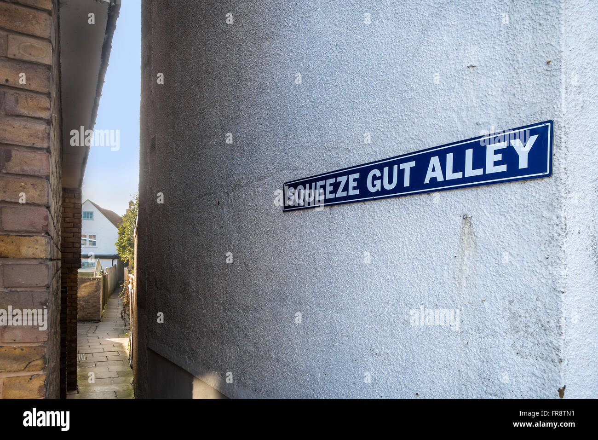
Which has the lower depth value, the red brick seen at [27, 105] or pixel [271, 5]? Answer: red brick seen at [27, 105]
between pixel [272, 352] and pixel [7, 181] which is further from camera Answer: pixel [272, 352]
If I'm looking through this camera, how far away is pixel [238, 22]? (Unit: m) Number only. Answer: 2.04
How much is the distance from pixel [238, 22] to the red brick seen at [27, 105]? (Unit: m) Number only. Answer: 0.89
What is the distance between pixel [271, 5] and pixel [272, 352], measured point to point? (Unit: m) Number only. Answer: 1.16
